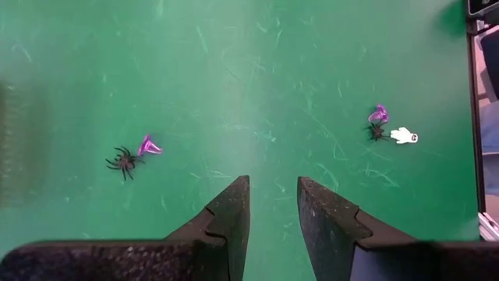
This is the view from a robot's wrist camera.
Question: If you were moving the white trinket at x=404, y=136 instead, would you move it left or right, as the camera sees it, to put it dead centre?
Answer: Left

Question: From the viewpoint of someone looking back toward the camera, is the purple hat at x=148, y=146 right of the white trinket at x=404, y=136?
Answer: Yes

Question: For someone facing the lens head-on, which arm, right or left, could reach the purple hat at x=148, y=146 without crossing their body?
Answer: Right

